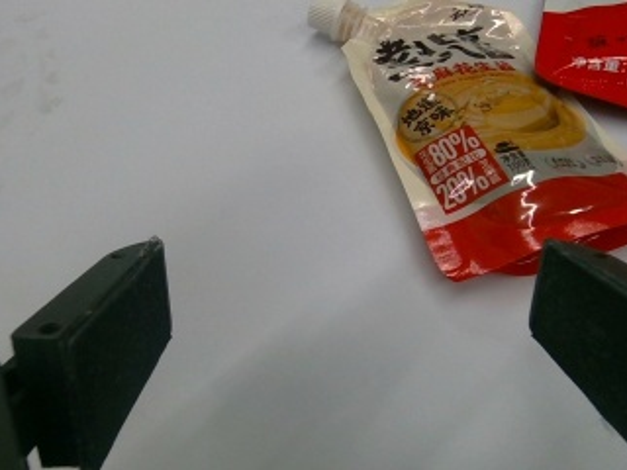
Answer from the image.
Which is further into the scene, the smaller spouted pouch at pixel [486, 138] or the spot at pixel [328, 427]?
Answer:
The smaller spouted pouch at pixel [486, 138]
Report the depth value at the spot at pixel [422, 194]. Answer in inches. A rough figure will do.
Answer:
6 in
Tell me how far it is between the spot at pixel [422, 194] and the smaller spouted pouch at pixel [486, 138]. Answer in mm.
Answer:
31 mm
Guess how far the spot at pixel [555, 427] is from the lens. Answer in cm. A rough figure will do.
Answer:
12 cm
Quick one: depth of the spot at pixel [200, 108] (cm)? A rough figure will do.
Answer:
20 cm
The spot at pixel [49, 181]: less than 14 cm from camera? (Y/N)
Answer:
N
